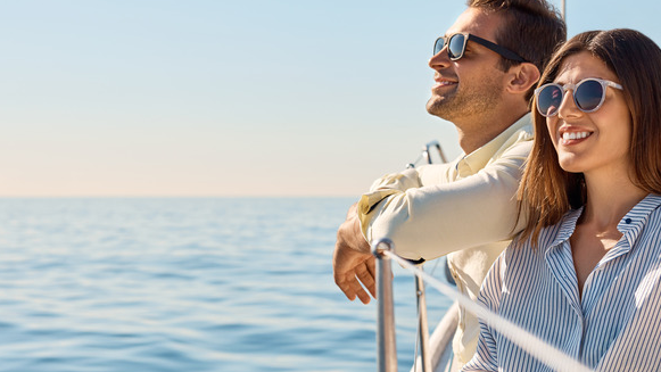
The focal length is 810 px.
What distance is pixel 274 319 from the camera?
8.18 meters

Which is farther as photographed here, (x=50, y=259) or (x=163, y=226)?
(x=163, y=226)

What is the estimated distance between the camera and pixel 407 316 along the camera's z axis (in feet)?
27.0

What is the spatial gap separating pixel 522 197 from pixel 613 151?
248mm

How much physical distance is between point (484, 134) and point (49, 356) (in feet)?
17.0

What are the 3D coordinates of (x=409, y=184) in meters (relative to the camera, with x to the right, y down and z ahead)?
(0.21, 0.00, 2.18)

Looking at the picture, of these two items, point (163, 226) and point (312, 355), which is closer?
point (312, 355)

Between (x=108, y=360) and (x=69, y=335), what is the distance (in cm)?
153

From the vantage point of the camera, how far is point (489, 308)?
1644 mm

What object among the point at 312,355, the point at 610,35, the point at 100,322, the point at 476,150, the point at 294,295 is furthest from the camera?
the point at 294,295

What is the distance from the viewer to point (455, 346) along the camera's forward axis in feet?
6.56

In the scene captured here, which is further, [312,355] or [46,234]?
[46,234]

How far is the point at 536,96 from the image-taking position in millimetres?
1636

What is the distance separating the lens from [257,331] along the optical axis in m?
7.39

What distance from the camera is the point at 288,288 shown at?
36.7 feet

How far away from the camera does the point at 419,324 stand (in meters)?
2.15

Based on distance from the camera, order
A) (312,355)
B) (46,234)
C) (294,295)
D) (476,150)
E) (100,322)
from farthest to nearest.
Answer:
(46,234) > (294,295) > (100,322) > (312,355) > (476,150)

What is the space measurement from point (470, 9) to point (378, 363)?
1.29m

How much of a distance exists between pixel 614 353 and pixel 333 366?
4.54 metres

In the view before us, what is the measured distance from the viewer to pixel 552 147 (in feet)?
5.51

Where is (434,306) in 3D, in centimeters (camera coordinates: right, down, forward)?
(116, 136, 901)

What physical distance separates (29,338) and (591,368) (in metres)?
6.73

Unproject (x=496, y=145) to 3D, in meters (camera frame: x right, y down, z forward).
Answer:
(0.43, -0.10, 2.07)
